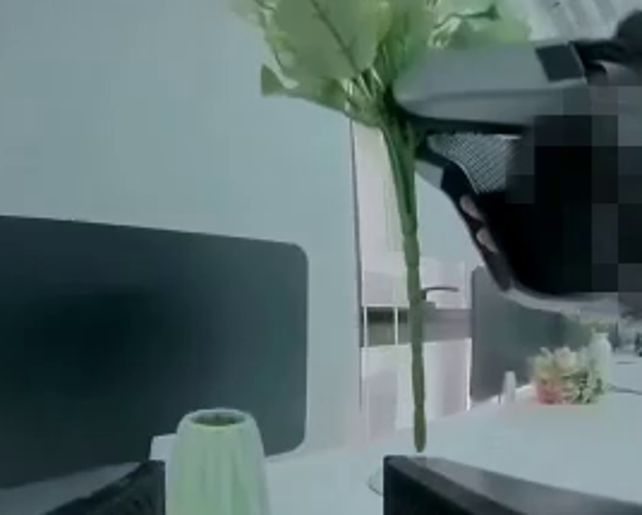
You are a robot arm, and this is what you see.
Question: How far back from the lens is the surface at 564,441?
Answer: 40.8 centimeters

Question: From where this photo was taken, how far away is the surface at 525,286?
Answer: 15.6 centimeters

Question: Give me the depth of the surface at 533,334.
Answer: 69.8 centimeters

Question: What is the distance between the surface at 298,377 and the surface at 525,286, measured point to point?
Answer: 27.8 centimeters

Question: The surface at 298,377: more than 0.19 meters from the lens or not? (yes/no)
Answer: yes

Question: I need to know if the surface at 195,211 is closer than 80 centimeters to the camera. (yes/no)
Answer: yes

